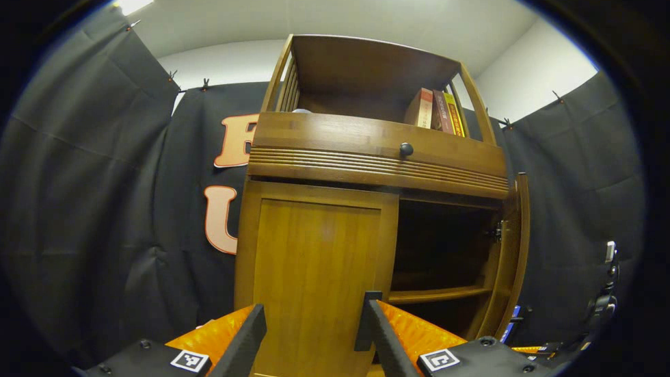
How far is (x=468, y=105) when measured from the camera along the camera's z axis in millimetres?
1160

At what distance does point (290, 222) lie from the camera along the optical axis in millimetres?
366

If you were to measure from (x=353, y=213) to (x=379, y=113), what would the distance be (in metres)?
0.69

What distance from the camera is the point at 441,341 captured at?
0.08 m

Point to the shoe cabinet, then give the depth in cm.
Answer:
(370, 230), 37.6 cm

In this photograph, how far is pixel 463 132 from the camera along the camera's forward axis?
1.966 feet

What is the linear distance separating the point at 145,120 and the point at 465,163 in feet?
3.91

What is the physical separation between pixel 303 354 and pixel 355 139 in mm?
494

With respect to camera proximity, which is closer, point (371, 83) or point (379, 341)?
point (379, 341)

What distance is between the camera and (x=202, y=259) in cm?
79.3

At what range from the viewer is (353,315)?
0.34m

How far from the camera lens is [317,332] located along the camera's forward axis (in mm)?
330

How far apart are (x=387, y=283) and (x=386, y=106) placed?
831 millimetres

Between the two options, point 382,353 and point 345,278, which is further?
point 345,278

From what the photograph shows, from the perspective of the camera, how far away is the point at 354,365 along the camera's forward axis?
31.9 centimetres

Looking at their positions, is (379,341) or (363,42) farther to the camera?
(363,42)

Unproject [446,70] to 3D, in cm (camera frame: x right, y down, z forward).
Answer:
(43.3, -51.9, 64.1)

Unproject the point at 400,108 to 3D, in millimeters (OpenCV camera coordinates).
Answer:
(301, -414, 906)
